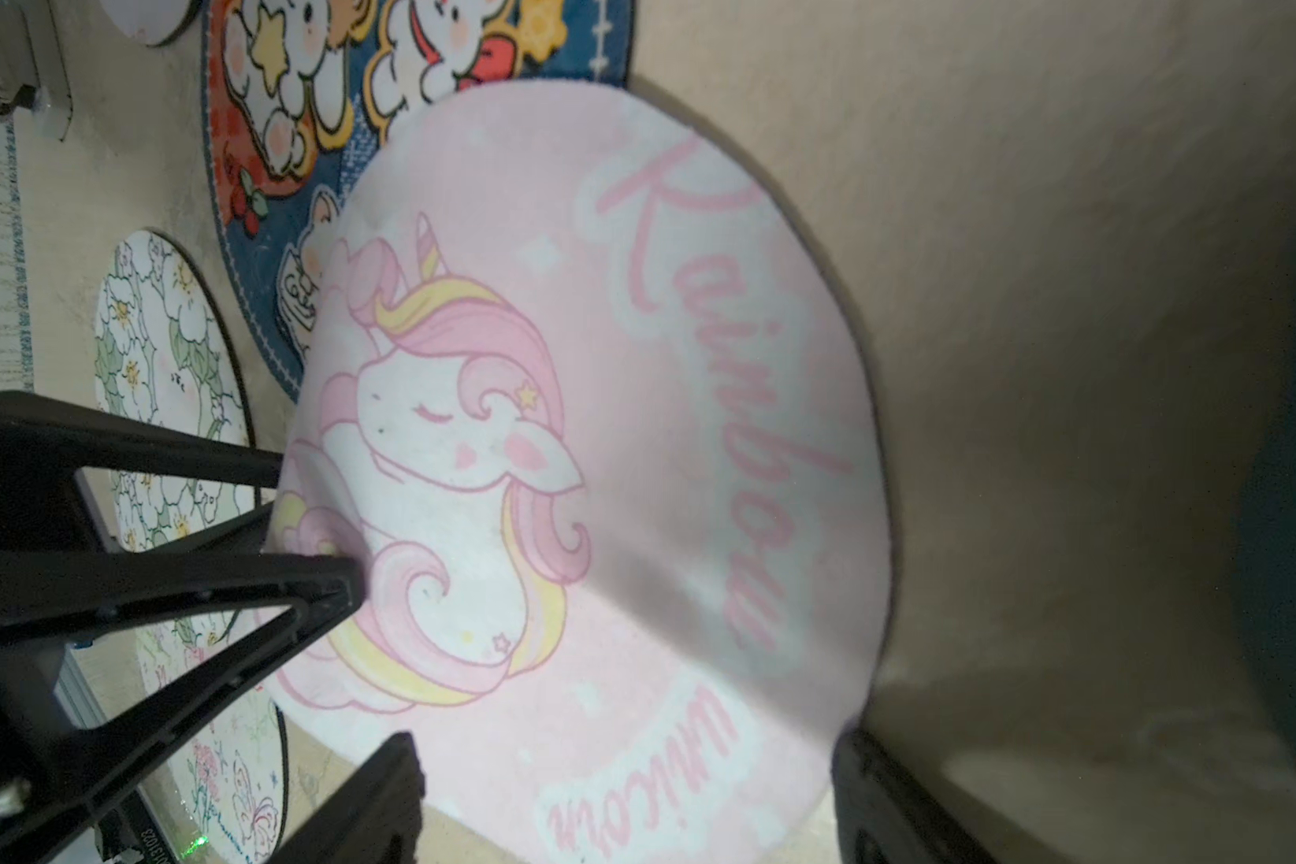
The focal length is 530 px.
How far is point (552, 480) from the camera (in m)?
0.12
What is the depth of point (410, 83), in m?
0.13
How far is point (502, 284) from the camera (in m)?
0.12
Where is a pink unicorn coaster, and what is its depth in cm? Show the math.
Position in the image: (616, 490)
Opposite edges: (520, 857), (674, 119)
Size in pixels = √((674 − 520)² + (857 − 119)²) = 754 px
Physical size ≈ 17.5 cm
Distance from the camera = focal length × physical size / size in pixels = 530 × 17.5 / 754 = 12.3 cm
